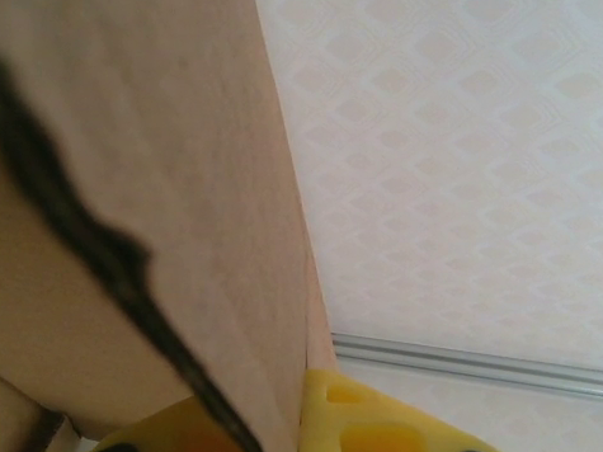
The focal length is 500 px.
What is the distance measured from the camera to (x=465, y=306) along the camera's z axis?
66.6cm

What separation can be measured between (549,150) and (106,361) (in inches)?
15.36

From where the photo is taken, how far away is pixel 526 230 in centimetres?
51.6

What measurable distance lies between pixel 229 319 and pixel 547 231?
1.718 ft

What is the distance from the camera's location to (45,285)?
6.81 inches

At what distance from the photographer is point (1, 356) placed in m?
0.203

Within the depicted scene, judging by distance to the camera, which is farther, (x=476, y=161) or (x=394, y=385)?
(x=394, y=385)

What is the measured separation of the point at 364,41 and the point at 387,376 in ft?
1.838

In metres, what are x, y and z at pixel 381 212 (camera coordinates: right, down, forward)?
(0.089, -0.015, 0.556)

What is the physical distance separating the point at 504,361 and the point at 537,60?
0.515m

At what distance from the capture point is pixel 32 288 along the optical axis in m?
0.174

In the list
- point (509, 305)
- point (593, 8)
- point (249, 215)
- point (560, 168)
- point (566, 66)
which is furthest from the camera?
point (509, 305)

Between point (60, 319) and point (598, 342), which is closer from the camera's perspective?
point (60, 319)

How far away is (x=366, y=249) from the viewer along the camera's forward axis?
621mm

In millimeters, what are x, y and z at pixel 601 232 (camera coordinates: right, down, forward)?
(295, 7, 489)

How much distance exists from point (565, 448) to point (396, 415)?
0.755 meters

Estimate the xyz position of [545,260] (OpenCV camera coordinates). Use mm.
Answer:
(268, 39, 547)

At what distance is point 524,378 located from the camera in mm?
731

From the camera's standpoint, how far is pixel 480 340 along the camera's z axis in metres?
0.729

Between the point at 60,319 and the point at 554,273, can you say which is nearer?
the point at 60,319

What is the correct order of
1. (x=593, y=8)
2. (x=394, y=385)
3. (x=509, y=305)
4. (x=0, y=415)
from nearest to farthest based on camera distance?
(x=0, y=415) → (x=593, y=8) → (x=509, y=305) → (x=394, y=385)

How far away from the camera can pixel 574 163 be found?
0.433m

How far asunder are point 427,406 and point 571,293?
0.943ft
